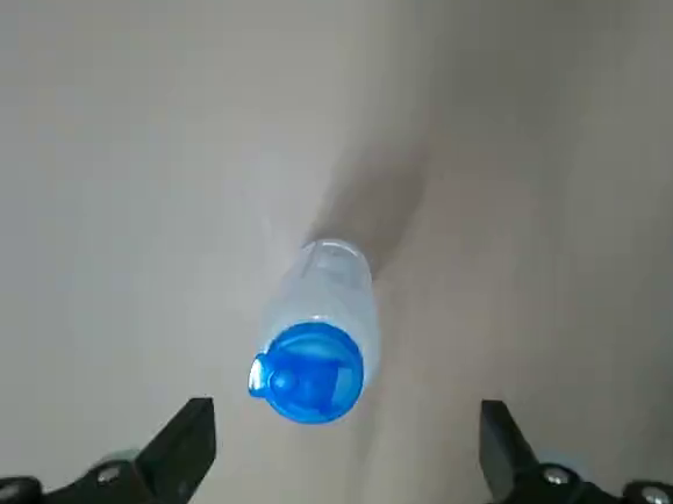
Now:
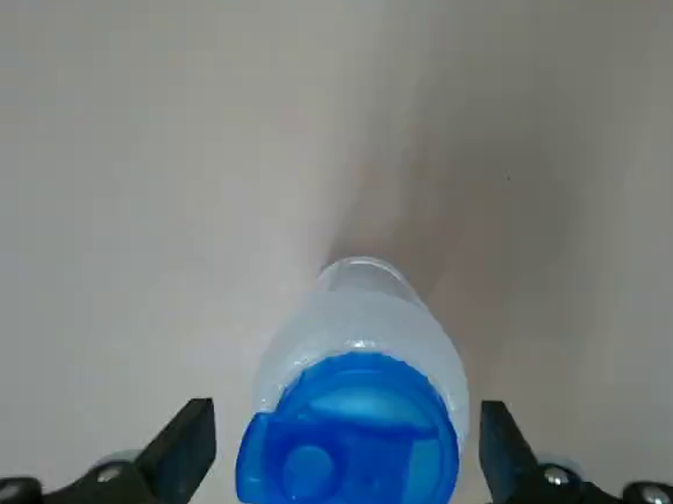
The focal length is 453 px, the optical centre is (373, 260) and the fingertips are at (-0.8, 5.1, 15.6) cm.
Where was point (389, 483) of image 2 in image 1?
[326, 386]
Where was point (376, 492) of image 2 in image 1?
[319, 390]
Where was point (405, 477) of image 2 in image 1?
[334, 384]
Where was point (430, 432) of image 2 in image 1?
[348, 364]
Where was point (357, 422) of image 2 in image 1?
[311, 357]
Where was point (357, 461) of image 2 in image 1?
[311, 376]
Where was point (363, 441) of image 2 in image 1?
[313, 367]
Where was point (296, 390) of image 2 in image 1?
[279, 342]
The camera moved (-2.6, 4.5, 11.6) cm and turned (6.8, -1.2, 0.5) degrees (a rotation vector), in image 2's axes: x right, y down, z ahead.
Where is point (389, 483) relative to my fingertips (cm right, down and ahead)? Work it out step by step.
Match in image 1: (326, 386)
Lens distortion: small
With the camera's turn undone = (326, 386) rotated by (-6.8, 1.2, -0.5) degrees = (335, 446)
Shift in x = 335 - 389 = -54 px
Pixels from centre = 335 - 373 = -38 px
Depth = (focal length × move right - pixels from centre × move ahead) / shift = (453 × (-2.6) - (-38) × 11.6) / (-54) = (-1177.8 - (-440.8)) / (-54) = -737 / (-54) = 13.6 cm
Right of the camera = (x - centre x) × depth / focal length = (389 - 373) × 13.6 / 453 = 0.5 cm
Down from the camera = (y - centre y) × depth / focal length = (483 - 260) × 13.6 / 453 = 6.7 cm
Offset = (right, down, depth) - fingertips = (0.5, 6.7, 13.6) - (-0.8, 5.1, 15.6) = (1.3, 1.6, -2.0) cm
Between the fingers? maybe
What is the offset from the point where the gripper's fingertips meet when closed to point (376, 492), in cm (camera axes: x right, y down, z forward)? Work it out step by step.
Match in image 1: (319, 390)
Lens distortion: small
With the camera's turn undone = (319, 390) rotated by (-6.8, 1.2, -0.5) degrees = (328, 451)
Shift in x = 328 - 376 = -48 px
Pixels from centre = 328 - 373 = -45 px
Depth = (focal length × move right - pixels from centre × move ahead) / shift = (453 × (-2.6) - (-45) × 11.6) / (-48) = (-1177.8 - (-522)) / (-48) = -655.8 / (-48) = 13.7 cm
Right of the camera = (x - centre x) × depth / focal length = (376 - 373) × 13.7 / 453 = 0.1 cm
Down from the camera = (y - centre y) × depth / focal length = (492 - 260) × 13.7 / 453 = 7.0 cm
Offset = (right, down, depth) - fingertips = (0.1, 7.0, 13.7) - (-0.8, 5.1, 15.6) = (0.9, 1.9, -1.9) cm
Between the fingers? maybe
